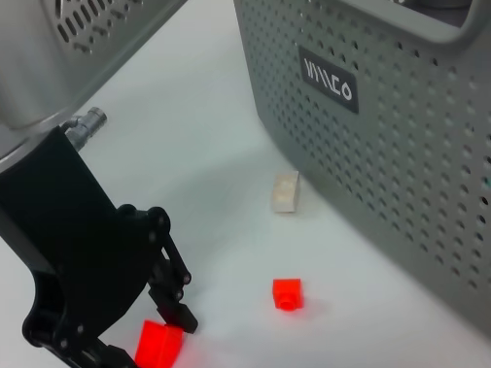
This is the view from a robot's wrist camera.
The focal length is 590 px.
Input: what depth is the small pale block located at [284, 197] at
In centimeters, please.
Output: Around 39.4 centimeters.
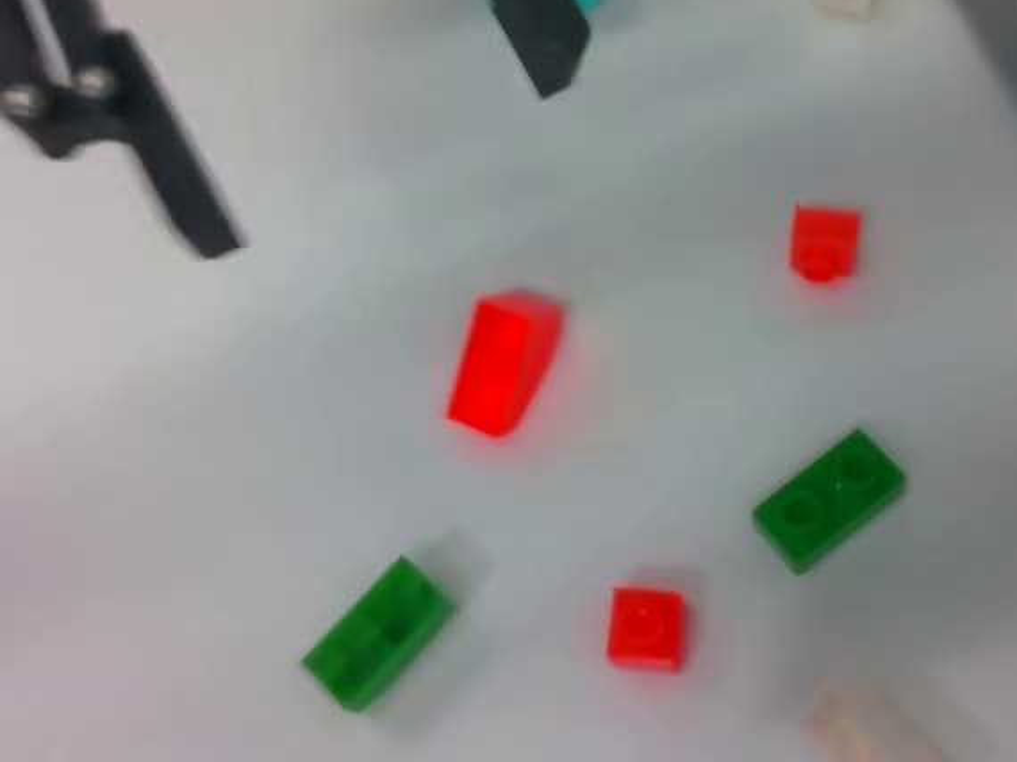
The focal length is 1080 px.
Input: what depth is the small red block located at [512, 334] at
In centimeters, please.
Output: Around 25.9 centimeters.
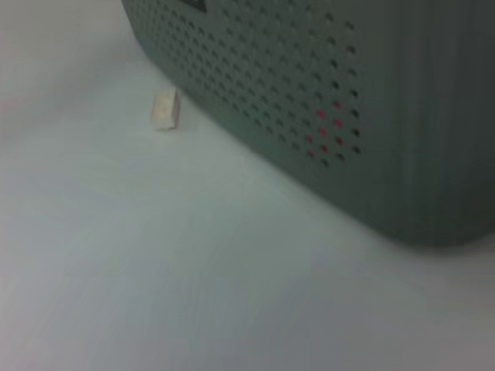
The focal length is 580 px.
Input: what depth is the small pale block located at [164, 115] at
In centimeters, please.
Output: Around 39.5 centimeters.
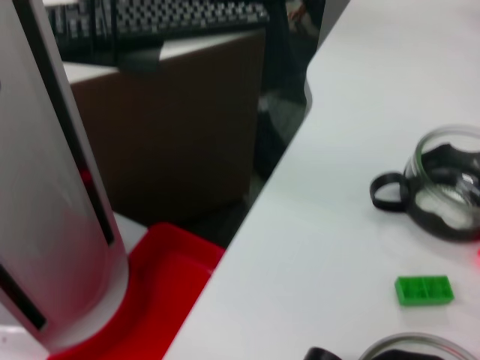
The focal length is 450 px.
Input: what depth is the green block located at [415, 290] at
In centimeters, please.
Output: Around 28.9 centimeters.
